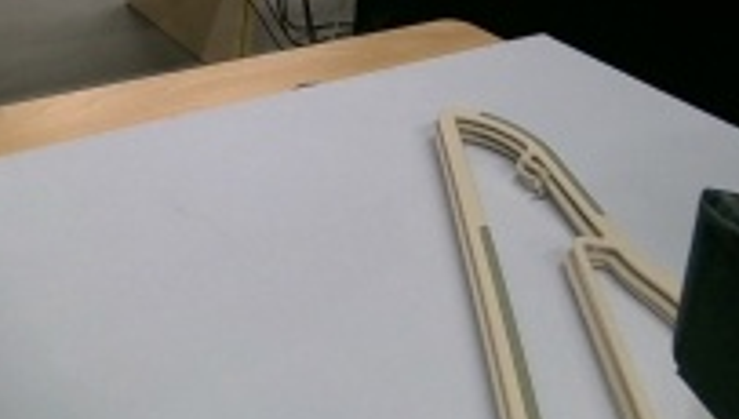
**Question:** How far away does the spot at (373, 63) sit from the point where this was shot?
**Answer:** I'd estimate 69.4 centimetres.

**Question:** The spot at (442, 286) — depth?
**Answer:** The spot at (442, 286) sits about 42.9 centimetres away.

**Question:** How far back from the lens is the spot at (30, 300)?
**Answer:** Maybe 35.8 centimetres.

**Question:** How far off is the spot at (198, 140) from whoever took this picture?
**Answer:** Roughly 50.3 centimetres.

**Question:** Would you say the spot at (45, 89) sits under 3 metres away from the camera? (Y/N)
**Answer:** Y

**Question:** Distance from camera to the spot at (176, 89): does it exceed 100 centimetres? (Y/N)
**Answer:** N

